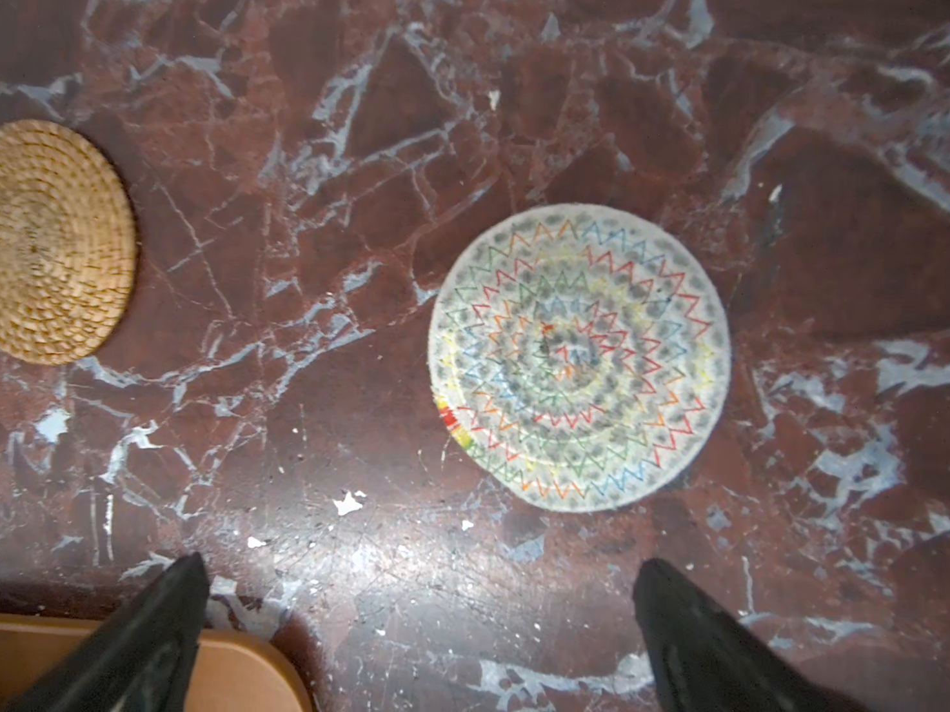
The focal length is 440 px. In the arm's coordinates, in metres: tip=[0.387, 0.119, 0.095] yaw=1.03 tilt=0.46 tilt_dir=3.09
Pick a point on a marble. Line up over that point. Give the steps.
Marble: pixel (329, 100)
Spot straight below the gripper: (456, 446)
Error right in the image ≈ -0.052 m
Error up in the image ≈ 0.132 m
Image right, in the arm's axes = (cos(yaw), sin(yaw)) = (cos(1.03), sin(1.03)) = (0.515, 0.857)
Image up, in the arm's axes = (-sin(yaw), cos(yaw)) = (-0.857, 0.515)
Move = error right × image right + error up × image up = -0.052 × (0.515, 0.857) + 0.132 × (-0.857, 0.515) = (-0.140, 0.023) m
New position = tip + move = (0.387, 0.119) + (-0.140, 0.023) = (0.247, 0.142) m
Length of the move = √((-0.140)² + 0.023²) = 0.142 m
Lined up before moving (within 0.02 m)? 0.142 ≥ 0.02, so no
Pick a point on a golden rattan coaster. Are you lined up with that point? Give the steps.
Golden rattan coaster: pixel (40, 224)
Spot straight below the gripper: (456, 446)
Error right in the image ≈ -0.195 m
Error up in the image ≈ 0.089 m
Image right, in the arm's axes = (cos(yaw), sin(yaw)) = (cos(1.03), sin(1.03)) = (0.515, 0.857)
Image up, in the arm's axes = (-sin(yaw), cos(yaw)) = (-0.857, 0.515)
Move = error right × image right + error up × image up = -0.195 × (0.515, 0.857) + 0.089 × (-0.857, 0.515) = (-0.177, -0.121) m
New position = tip + move = (0.387, 0.119) + (-0.177, -0.121) = (0.210, -0.002) m
Length of the move = √((-0.177)² + (-0.121)²) = 0.214 m
Lined up (within 0.02 m)? 0.214 ≥ 0.02, so no
